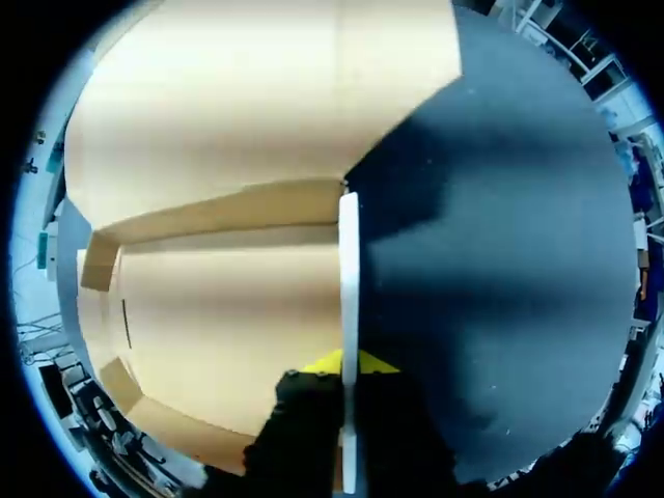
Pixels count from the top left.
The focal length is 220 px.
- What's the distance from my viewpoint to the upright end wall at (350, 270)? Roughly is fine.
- 7 cm
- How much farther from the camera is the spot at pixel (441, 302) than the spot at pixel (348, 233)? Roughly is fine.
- 3 cm
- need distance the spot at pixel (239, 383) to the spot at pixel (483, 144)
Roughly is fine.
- 22 cm
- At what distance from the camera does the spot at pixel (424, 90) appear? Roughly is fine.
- 11 cm
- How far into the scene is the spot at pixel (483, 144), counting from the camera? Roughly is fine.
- 11 cm
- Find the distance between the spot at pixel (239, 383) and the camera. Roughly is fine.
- 11 cm
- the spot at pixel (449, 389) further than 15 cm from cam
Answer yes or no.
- no
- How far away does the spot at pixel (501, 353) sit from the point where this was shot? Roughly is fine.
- 10 cm
